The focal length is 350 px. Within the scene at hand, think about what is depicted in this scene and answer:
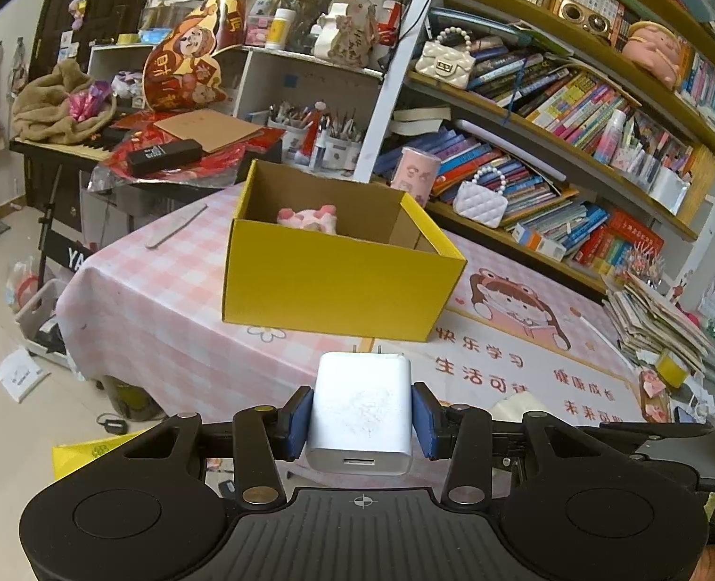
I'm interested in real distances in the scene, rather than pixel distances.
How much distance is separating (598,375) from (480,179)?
558 mm

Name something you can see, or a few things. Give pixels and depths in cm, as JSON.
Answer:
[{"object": "pink plush toy", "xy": [308, 219], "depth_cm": 46.1}, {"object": "white USB charger", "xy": [361, 405], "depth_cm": 13.1}]

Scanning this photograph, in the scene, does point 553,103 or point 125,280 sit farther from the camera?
point 553,103

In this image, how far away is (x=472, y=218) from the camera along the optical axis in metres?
0.83

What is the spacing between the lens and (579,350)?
54.3cm

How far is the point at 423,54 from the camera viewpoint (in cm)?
66.5

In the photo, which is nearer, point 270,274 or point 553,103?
point 270,274

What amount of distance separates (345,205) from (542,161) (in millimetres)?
575

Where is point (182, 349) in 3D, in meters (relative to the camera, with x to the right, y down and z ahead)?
(-0.200, 0.065, 0.363)

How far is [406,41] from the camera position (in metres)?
0.65

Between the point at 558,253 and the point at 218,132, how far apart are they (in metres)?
0.92

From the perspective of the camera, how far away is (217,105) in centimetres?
88.7

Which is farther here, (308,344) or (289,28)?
(289,28)

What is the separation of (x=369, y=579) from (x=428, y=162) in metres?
0.72

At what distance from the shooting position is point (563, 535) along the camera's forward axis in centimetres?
4.1

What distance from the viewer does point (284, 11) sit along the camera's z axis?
0.72 meters

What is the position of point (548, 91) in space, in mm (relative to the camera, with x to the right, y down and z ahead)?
(474, -509, 687)

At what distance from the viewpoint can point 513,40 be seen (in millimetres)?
625
